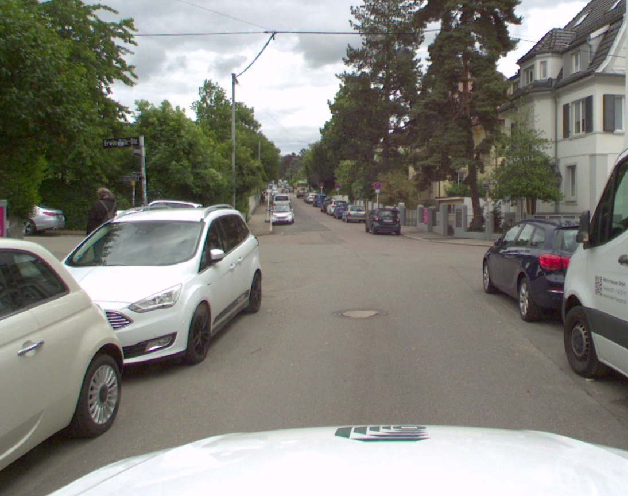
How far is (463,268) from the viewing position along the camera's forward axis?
14743 millimetres

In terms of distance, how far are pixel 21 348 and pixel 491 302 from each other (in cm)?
769

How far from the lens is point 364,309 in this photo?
8.95m

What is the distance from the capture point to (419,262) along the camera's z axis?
53.9ft

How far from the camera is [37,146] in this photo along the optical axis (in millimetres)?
10029

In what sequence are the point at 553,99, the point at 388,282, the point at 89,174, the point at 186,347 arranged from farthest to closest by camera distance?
the point at 553,99 → the point at 89,174 → the point at 388,282 → the point at 186,347

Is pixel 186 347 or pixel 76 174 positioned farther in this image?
pixel 76 174

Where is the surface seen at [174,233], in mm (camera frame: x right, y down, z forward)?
(-2008, -222, 8616)

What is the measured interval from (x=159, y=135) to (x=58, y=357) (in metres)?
26.6

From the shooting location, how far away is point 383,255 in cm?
1871

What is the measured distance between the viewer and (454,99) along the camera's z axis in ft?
111

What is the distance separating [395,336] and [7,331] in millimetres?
4592

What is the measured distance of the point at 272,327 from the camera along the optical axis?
7732 millimetres

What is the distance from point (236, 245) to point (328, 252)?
11451 mm

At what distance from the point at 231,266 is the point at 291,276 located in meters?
5.62

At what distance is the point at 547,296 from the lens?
7.17 meters

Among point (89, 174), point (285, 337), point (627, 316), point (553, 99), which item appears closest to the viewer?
point (627, 316)

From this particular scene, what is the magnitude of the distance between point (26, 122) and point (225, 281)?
4.54 meters

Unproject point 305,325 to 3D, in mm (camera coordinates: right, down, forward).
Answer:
(-55, 1043, 7780)

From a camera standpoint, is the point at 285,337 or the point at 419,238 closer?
the point at 285,337

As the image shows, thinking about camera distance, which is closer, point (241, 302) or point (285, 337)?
point (285, 337)

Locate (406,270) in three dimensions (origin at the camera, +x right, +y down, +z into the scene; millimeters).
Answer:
(2424, 556, 13929)

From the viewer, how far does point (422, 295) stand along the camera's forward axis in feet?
33.6
